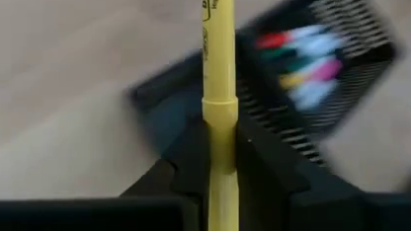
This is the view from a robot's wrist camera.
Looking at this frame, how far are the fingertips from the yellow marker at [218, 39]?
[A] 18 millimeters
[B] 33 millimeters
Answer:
[B]
